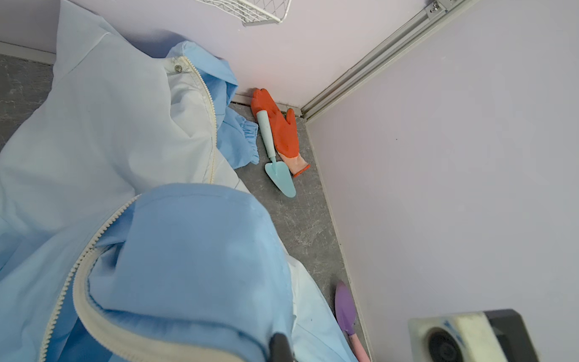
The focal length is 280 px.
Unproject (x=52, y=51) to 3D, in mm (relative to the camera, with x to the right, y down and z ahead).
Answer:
(-381, -194, 422)

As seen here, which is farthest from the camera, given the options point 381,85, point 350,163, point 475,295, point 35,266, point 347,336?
point 350,163

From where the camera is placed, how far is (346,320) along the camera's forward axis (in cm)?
65.3

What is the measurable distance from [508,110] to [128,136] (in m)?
0.63

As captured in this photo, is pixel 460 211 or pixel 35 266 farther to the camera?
pixel 460 211

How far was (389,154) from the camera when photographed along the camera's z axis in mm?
702

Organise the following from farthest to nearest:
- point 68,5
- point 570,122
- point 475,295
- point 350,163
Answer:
point 350,163
point 475,295
point 570,122
point 68,5

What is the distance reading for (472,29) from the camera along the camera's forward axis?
0.59 m

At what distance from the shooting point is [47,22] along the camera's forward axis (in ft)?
1.27

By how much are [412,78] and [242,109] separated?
380 millimetres

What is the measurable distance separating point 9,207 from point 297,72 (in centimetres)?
59.2

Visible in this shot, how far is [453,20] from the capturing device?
60.7 centimetres

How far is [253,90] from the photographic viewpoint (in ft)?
2.30

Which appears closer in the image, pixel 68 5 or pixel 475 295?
pixel 68 5

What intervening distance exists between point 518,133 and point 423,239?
0.25 meters

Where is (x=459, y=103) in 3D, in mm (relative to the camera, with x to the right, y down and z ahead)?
(328, -140, 607)

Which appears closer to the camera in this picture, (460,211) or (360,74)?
(460,211)

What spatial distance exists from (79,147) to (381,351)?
2.494ft

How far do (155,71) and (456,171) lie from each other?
576 mm

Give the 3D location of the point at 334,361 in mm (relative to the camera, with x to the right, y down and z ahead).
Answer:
(74, 289, 488)

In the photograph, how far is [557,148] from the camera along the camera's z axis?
0.52 m

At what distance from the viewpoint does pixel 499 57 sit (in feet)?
1.85

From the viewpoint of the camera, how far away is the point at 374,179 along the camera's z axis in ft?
2.39
